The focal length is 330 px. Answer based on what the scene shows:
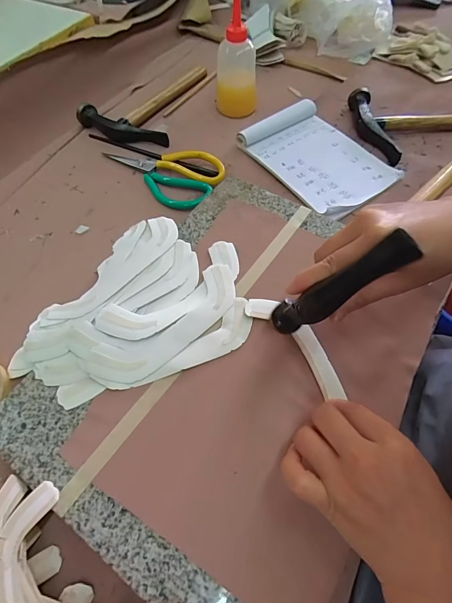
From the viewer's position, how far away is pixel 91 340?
1.008 feet

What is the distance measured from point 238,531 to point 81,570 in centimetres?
12.8

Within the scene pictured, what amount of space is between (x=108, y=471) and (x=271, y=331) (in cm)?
18.7

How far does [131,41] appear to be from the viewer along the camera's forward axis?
0.608m

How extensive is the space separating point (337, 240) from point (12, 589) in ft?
1.067

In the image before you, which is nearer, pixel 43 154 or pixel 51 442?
pixel 51 442

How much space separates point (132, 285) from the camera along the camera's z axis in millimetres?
338

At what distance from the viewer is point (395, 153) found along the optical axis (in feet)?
1.550

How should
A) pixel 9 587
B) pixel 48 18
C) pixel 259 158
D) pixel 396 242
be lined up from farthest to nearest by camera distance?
pixel 48 18
pixel 259 158
pixel 9 587
pixel 396 242

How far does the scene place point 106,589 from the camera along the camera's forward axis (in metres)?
0.255

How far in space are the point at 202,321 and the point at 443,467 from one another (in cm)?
22.9

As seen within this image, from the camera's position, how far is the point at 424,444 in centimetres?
27.3

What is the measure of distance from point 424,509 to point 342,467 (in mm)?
49

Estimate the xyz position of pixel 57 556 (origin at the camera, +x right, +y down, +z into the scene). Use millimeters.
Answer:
(-134, 202, 265)

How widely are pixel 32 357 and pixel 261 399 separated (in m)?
0.216

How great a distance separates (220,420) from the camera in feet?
0.957

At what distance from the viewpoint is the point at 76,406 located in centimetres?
30.0

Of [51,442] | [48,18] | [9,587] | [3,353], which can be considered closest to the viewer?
[9,587]

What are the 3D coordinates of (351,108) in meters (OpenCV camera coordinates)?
(0.206, -0.318, 0.550)

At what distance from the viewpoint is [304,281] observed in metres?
0.257

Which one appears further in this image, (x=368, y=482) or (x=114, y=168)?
(x=114, y=168)

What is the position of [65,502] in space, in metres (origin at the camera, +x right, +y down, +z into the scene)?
(-0.126, 0.158, 0.263)

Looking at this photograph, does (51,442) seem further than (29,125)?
No
